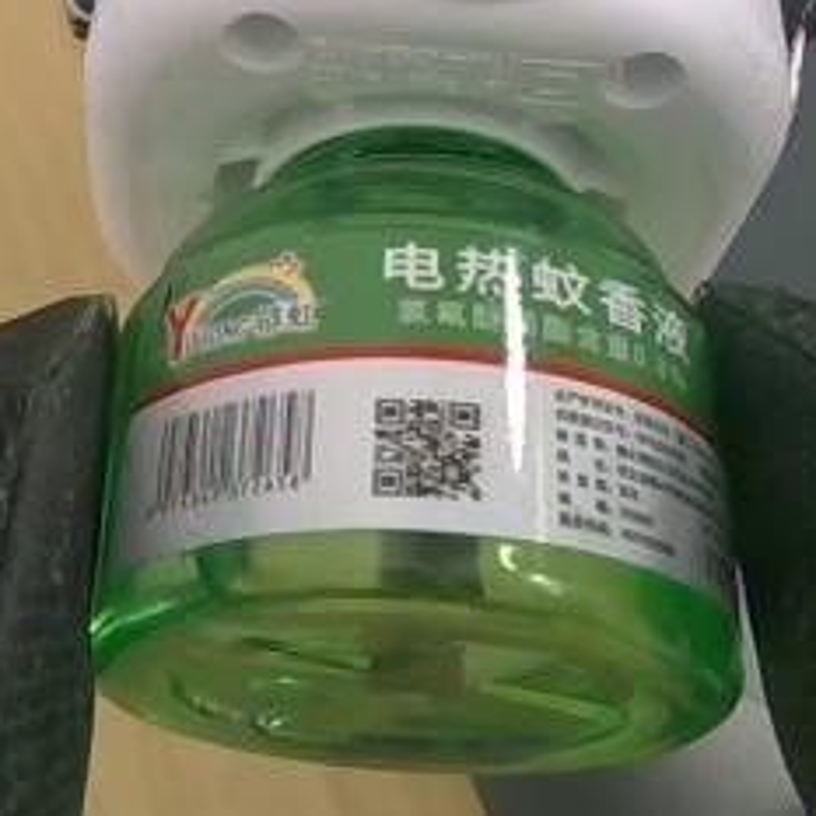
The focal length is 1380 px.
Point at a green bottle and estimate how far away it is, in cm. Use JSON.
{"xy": [418, 502], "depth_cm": 7.4}
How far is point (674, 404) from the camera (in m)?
0.083
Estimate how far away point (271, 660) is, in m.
0.081
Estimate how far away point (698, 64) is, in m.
0.087
